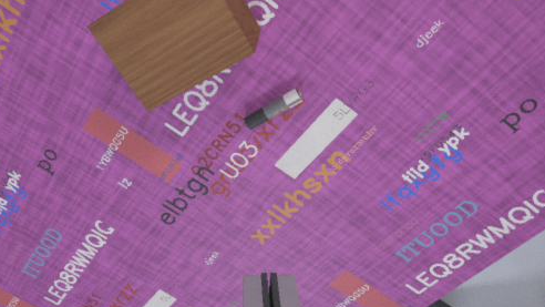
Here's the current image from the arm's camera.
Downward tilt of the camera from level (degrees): 61
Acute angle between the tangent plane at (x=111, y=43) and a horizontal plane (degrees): 0
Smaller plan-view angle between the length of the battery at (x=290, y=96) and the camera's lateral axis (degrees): 32
